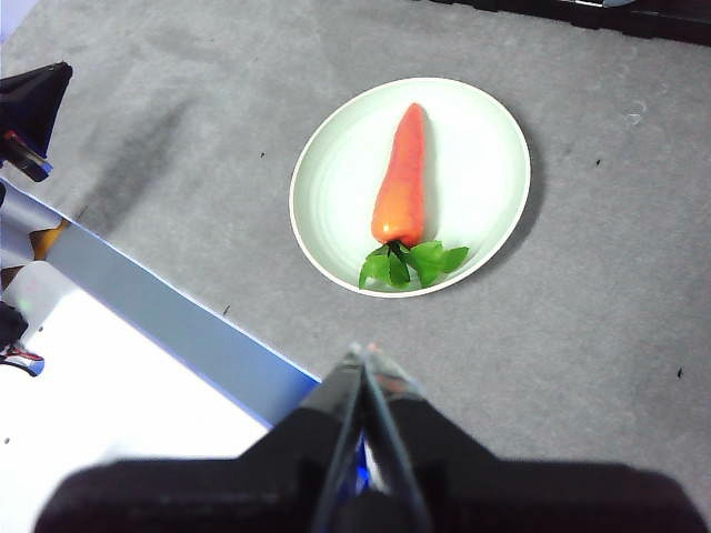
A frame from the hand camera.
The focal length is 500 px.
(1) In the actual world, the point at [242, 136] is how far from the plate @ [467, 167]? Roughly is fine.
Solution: 9 in
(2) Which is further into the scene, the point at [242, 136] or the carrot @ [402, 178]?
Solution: the point at [242, 136]
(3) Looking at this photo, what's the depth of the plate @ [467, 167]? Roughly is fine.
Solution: 17 in
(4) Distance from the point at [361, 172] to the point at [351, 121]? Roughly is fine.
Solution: 2 in
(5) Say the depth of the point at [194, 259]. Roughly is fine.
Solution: 19 in
